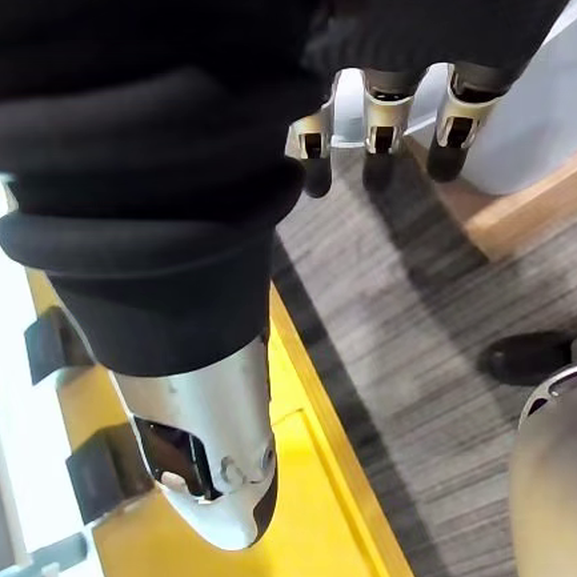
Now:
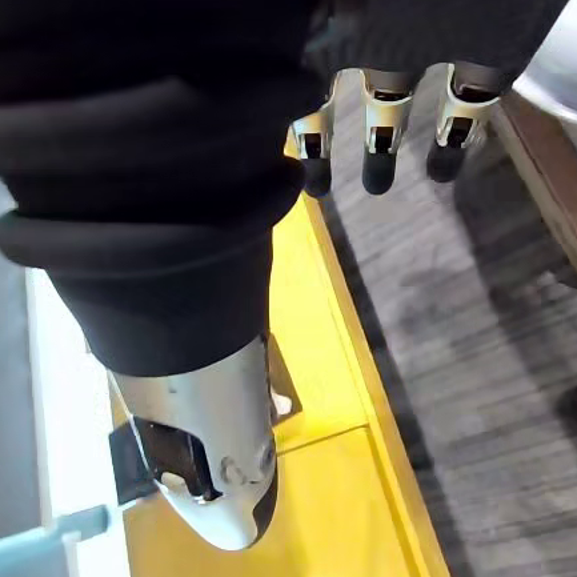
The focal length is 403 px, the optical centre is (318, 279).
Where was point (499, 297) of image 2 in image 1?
[417, 276]
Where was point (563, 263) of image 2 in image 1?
[463, 237]
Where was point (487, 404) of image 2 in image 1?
[419, 374]
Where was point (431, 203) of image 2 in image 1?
[348, 198]
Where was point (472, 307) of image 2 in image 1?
[396, 288]
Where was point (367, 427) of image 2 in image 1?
[300, 409]
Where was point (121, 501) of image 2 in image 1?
[87, 521]
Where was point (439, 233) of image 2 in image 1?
[360, 225]
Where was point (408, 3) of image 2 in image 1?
on the gripper
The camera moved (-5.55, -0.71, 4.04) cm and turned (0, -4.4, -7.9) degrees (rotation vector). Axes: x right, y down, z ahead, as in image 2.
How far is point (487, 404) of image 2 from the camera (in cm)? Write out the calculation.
Match in image 1: (419, 374)
Lens distortion: small
Corrected for the turn = (419, 374) rotated by (0, 4.4, 7.9) degrees = (438, 391)
Disparity in x = 438 - 487 = -49 px
Pixels from centre = 438 - 318 = 120 px
Depth = (focal length × move right - pixels from centre × move ahead) / disparity = (403 × (-5.55) - 120 × 4.04) / (-49) = (-2236.65 - 484.8) / (-49) = -2721.45 / (-49) = 55.5 cm
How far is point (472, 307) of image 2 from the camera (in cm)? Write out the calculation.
Match in image 1: (396, 288)
Lens distortion: small
Corrected for the turn = (396, 288) rotated by (0, 4.4, 7.9) degrees = (427, 301)
Disparity in x = 427 - 472 = -45 px
Pixels from centre = 427 - 318 = 109 px
Depth = (focal length × move right - pixels from centre × move ahead) / disparity = (403 × (-5.55) - 109 × 4.04) / (-45) = (-2236.65 - 440.36) / (-45) = -2677.01 / (-45) = 59.5 cm
